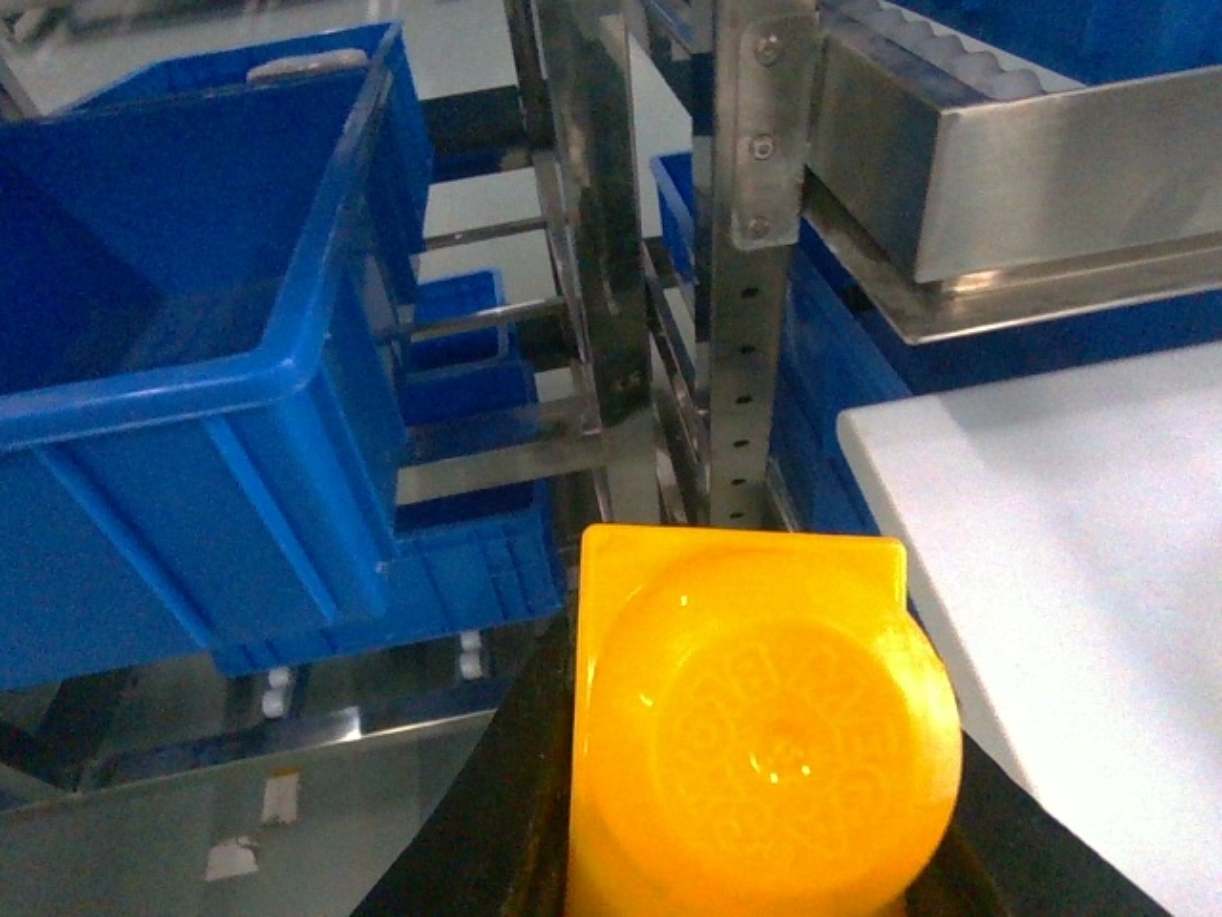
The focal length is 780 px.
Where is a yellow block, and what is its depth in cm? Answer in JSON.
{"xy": [755, 734], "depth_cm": 6.4}
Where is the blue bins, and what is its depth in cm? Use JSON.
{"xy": [193, 383], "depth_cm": 28.4}
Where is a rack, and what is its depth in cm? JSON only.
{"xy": [755, 251], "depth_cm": 46.7}
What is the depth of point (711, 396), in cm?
55.0
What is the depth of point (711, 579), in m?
0.07
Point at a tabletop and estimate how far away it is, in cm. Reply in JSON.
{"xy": [1070, 575], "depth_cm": 35.0}
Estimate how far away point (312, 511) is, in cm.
33.7
